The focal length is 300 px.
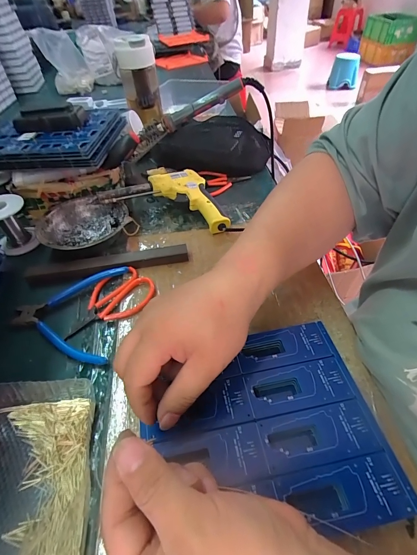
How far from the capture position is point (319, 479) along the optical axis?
22.0 centimetres

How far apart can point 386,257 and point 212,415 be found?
0.851ft

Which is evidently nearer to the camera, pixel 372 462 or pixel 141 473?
pixel 141 473

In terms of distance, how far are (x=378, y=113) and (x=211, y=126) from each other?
0.415 m

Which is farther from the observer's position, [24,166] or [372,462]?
[24,166]

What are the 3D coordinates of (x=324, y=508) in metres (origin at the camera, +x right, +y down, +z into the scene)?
(0.088, 0.174, 0.224)

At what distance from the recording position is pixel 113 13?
1840 millimetres

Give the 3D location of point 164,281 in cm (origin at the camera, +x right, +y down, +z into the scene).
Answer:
(-5.8, 0.5, 39.1)

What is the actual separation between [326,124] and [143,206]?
65.45 inches

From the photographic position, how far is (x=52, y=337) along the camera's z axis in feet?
1.096

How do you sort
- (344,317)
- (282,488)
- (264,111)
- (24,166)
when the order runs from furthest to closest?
(264,111)
(24,166)
(344,317)
(282,488)

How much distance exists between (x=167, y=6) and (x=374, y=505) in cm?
171.9

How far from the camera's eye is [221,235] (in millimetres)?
446

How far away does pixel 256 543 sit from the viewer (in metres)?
0.137

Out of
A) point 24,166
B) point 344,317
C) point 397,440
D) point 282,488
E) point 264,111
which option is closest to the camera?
point 282,488

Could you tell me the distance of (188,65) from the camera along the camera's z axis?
1.184 metres

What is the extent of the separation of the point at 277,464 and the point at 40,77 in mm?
1376

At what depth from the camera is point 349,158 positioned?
297 millimetres

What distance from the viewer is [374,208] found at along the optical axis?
318 millimetres

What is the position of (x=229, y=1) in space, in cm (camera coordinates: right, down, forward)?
(10.6, -138.5, 148.9)

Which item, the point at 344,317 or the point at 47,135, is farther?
the point at 47,135

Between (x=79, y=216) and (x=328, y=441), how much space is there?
1.469 ft

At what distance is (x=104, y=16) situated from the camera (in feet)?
6.010
